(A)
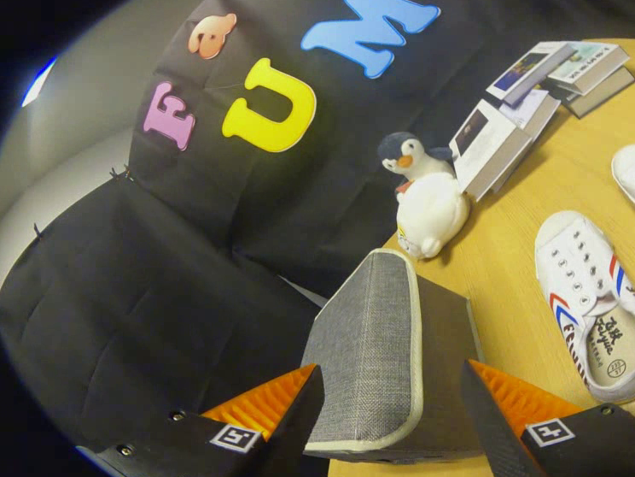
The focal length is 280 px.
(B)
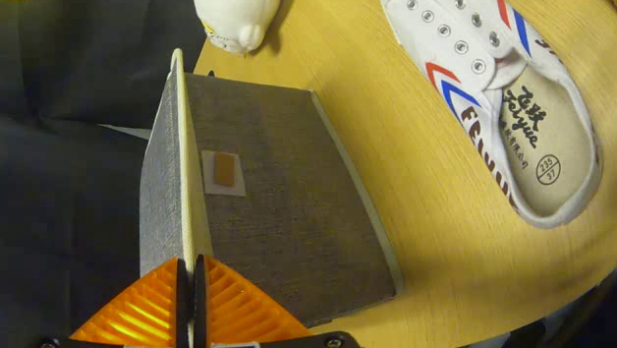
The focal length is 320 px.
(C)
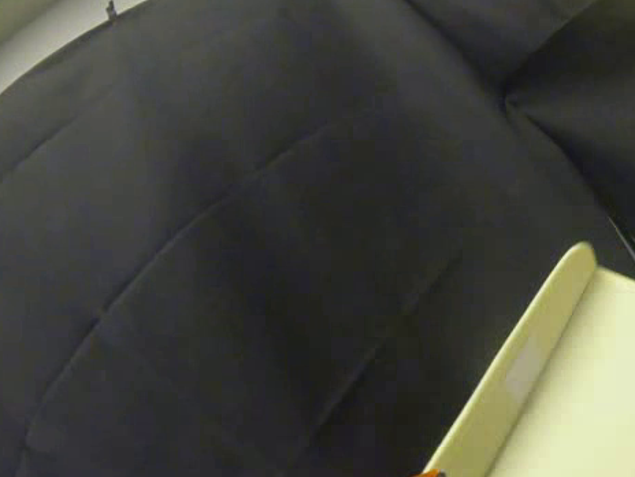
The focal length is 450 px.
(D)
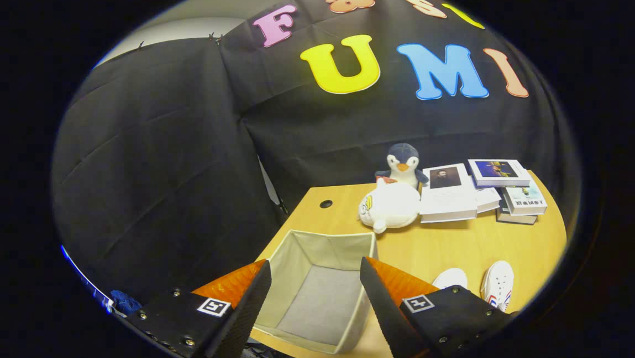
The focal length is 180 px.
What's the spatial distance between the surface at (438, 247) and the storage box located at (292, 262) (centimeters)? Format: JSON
{"estimate_cm": 36.6}

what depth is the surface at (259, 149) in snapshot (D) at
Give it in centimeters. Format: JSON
{"estimate_cm": 99.8}

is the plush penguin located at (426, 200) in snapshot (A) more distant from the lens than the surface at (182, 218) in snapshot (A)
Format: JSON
{"estimate": false}

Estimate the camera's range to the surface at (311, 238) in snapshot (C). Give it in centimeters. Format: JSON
{"estimate_cm": 66.6}

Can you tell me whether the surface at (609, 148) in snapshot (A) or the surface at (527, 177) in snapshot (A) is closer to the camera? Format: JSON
{"estimate": "surface at (609, 148) in snapshot (A)"}

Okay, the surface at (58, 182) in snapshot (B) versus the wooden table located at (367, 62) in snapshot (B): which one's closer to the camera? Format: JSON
{"estimate": "wooden table located at (367, 62) in snapshot (B)"}

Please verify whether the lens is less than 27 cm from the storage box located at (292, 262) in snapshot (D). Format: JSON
{"estimate": false}

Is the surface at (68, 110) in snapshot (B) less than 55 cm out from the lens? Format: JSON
{"estimate": false}

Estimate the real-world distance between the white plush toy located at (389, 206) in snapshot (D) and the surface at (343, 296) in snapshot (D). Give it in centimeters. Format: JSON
{"estimate_cm": 28.6}

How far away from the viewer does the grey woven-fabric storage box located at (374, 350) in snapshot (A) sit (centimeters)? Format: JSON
{"estimate_cm": 20.4}

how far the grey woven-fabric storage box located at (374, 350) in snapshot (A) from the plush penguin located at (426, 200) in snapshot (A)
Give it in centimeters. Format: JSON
{"estimate_cm": 36.1}

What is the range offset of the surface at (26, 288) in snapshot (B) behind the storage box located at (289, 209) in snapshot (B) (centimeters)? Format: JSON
{"estimate_cm": 29.2}

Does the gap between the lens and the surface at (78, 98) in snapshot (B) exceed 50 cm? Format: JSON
{"estimate": true}

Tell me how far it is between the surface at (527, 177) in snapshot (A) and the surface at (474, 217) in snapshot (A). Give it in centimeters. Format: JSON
{"estimate_cm": 13.6}

